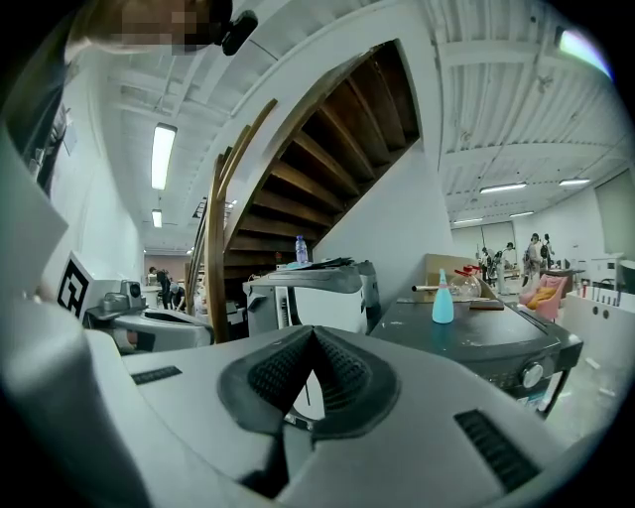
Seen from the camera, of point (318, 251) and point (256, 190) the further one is point (318, 251).
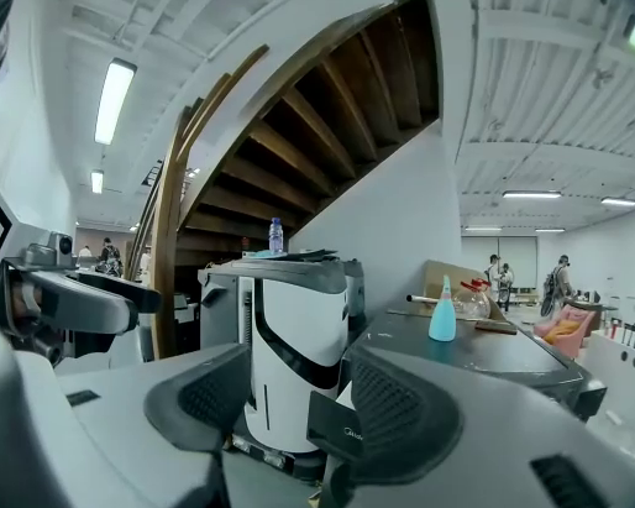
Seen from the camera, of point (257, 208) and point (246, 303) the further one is point (257, 208).
